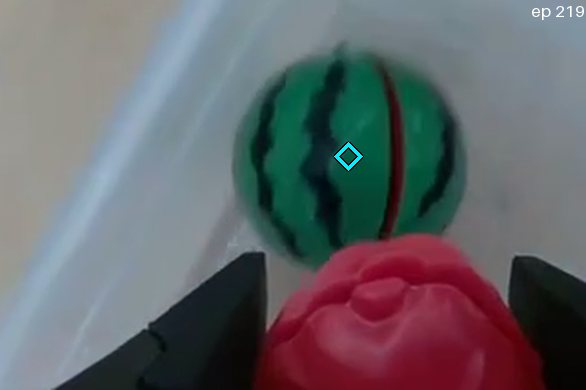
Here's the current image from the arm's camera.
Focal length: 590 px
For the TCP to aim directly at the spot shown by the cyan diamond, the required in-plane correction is 10 mm left and 16 mm up.
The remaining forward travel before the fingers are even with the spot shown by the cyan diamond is 32 mm.
